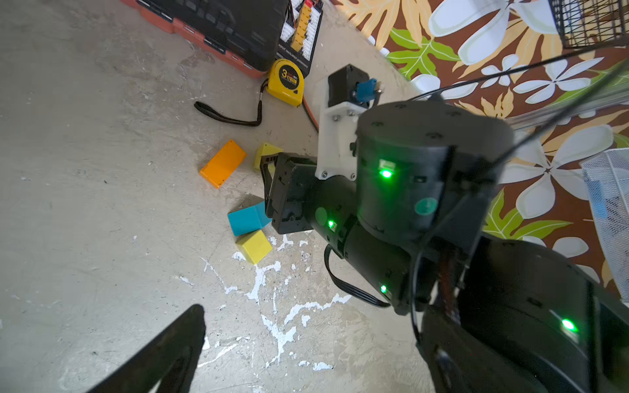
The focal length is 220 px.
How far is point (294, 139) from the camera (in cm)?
36.4
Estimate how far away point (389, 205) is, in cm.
11.1
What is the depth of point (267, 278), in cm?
31.2
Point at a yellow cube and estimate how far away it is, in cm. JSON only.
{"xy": [254, 246], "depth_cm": 27.6}
